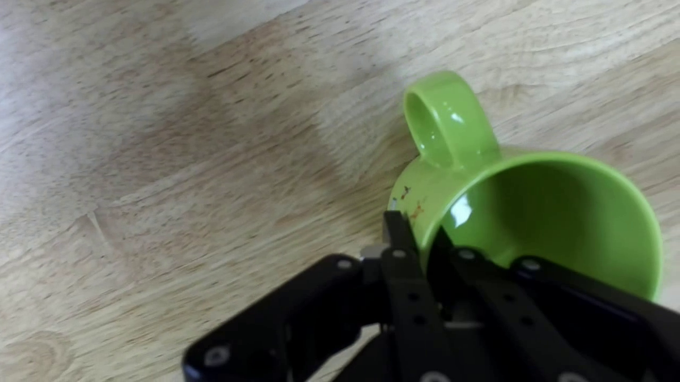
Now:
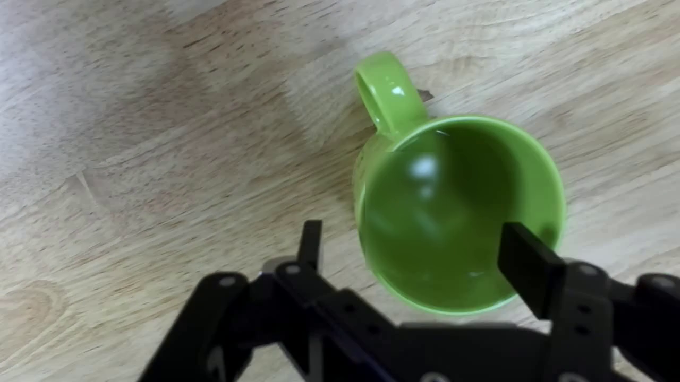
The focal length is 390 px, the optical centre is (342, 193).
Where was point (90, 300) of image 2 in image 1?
[99, 352]
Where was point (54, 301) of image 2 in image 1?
[59, 354]
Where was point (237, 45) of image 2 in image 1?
[266, 74]
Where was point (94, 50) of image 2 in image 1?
[111, 80]
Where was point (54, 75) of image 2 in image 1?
[67, 107]
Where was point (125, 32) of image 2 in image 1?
[145, 61]
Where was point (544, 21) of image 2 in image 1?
[599, 46]
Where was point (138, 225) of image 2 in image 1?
[154, 269]
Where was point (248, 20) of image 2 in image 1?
[278, 47]
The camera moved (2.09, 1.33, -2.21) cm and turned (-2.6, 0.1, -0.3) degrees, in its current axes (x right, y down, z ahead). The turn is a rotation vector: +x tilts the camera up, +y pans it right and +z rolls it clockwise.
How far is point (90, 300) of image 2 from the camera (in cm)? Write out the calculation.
In image 1: (99, 352)
Lens distortion: small
Without the rotation = (99, 352) rotated by (2.6, -0.1, 0.3) degrees = (101, 331)
Disparity in y = 331 − 300 = 31 px
Pixels from centre = 331 − 193 = 138 px
Depth = (focal length × move down − pixels from centre × move ahead) ÷ disparity = (390 × 1.33 − 138 × (-2.21)) ÷ 31 = (518.7 − (-304.98)) ÷ 31 = 823.68 ÷ 31 = 26.6 cm
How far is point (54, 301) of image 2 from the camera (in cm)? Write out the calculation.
In image 1: (59, 354)
Lens distortion: small
Without the rotation = (59, 354) rotated by (2.6, -0.1, 0.3) degrees = (62, 332)
Disparity in y = 332 − 301 = 31 px
Pixels from centre = 332 − 193 = 139 px
Depth = (focal length × move down − pixels from centre × move ahead) ÷ disparity = (390 × 1.33 − 139 × (-2.21)) ÷ 31 = (518.7 − (-307.19)) ÷ 31 = 825.89 ÷ 31 = 26.6 cm
